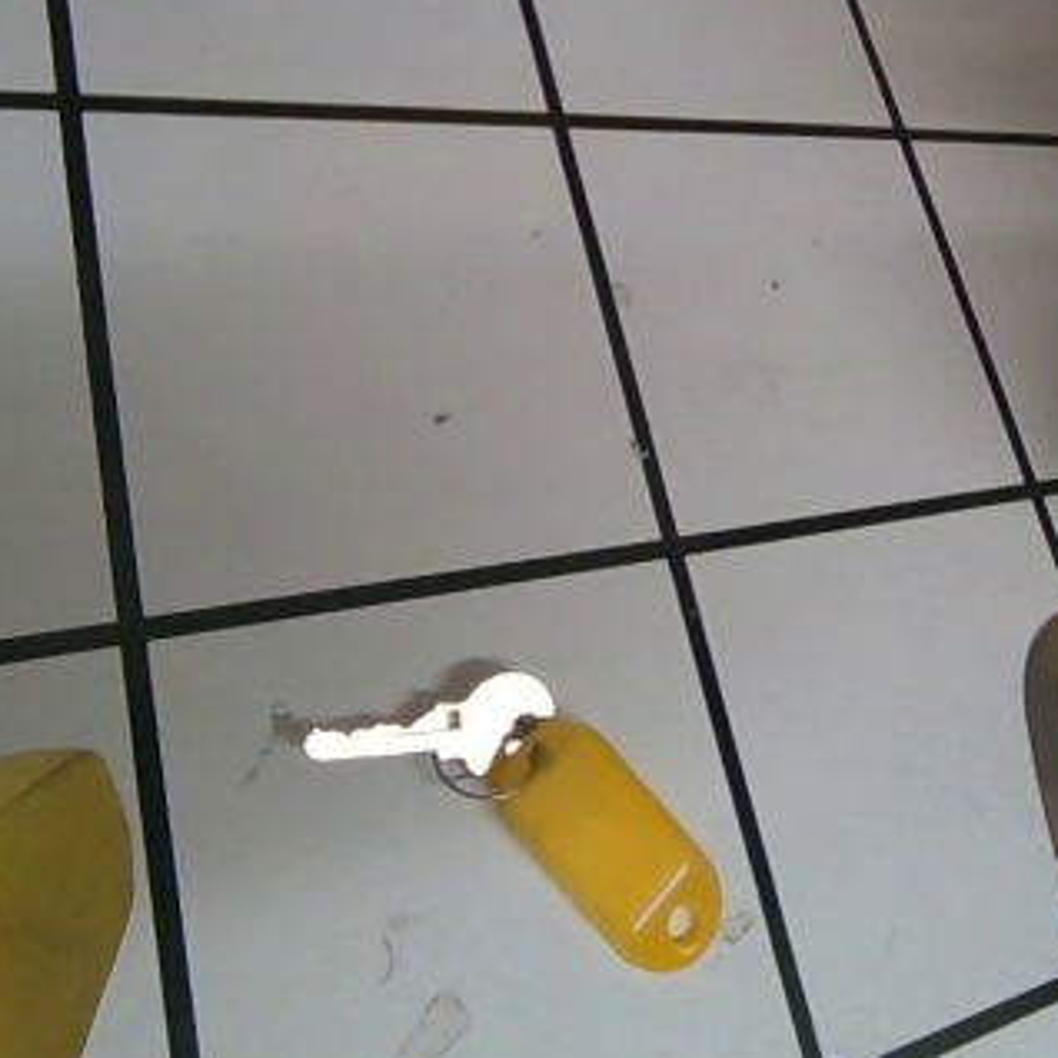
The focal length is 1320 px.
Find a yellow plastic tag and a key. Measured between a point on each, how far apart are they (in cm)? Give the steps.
Yellow plastic tag: pixel (580, 813), depth ≈ 22.4 cm
Key: pixel (470, 733), depth ≈ 22.5 cm
Gap in the image plane ≈ 2.3 cm
Depth gap = 22.5 - 22.4 = 0.1 cm
Total distance = √(gap in the image plane² + depth gap²) = √(2.3² + 0.1²) = 2.3 cm
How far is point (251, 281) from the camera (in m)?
0.244
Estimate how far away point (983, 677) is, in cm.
28.3
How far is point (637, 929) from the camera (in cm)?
22.2
